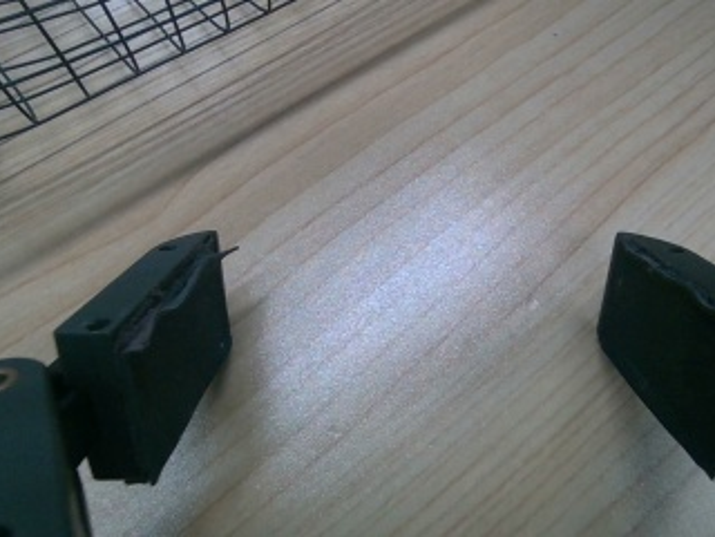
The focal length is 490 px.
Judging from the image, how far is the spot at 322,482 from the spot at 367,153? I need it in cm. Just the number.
7.7
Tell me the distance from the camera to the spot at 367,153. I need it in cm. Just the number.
12.3
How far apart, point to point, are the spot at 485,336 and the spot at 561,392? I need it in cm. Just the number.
1.9
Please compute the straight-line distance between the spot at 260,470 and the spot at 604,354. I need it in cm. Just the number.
7.4
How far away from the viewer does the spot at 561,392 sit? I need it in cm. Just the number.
9.6
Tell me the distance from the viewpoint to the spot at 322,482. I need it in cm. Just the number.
9.2
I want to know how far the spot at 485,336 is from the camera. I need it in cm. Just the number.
10.2
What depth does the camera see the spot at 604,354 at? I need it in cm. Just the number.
9.9
